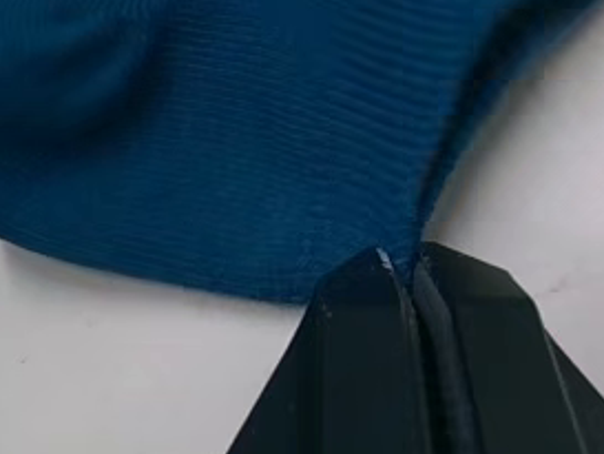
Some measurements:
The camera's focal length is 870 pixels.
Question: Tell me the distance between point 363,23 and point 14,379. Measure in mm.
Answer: 64 mm

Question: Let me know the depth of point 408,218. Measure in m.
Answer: 0.101 m

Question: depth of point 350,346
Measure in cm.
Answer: 7.1 cm

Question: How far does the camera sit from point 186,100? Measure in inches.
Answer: 4.5 in

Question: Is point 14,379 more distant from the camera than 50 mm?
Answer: Yes

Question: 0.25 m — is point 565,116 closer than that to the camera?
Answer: Yes

